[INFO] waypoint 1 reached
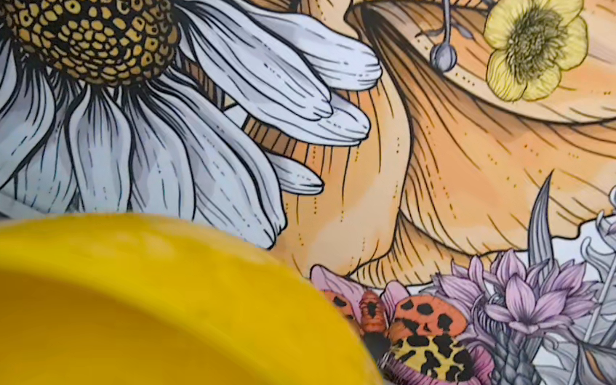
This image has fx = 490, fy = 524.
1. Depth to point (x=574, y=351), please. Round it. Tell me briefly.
Close to 34 centimetres.
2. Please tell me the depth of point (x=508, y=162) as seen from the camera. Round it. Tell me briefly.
Depth: 29 centimetres.
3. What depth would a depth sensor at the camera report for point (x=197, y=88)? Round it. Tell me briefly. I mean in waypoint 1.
31 centimetres, roughly.
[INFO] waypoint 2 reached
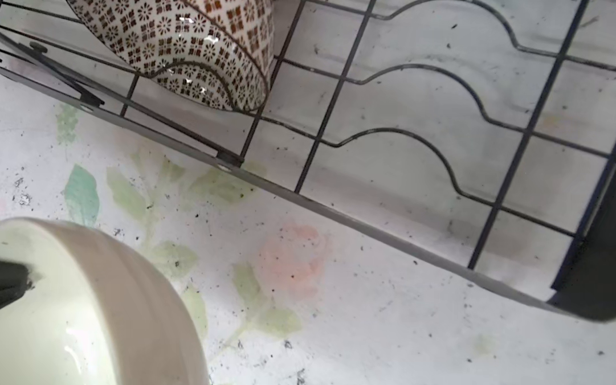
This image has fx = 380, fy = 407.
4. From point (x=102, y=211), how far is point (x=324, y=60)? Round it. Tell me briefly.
About 18 centimetres apart.
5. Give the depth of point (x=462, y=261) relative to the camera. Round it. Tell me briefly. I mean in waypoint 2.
Maybe 23 centimetres.
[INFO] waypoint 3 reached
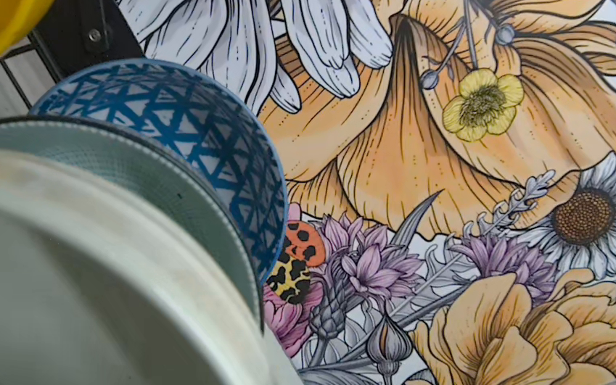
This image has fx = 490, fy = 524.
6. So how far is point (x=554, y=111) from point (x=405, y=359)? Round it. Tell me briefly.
Looks like 28 centimetres.
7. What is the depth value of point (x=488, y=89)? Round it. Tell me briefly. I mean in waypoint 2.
Estimated at 24 centimetres.
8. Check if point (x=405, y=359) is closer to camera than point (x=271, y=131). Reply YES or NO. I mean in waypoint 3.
NO
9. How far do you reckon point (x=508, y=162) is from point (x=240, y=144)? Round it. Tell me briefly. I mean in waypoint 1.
Roughly 17 centimetres in a straight line.
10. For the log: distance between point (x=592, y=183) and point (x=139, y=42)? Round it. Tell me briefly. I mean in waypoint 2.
That's roughly 25 centimetres.
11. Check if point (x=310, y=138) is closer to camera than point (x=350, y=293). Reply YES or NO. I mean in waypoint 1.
YES
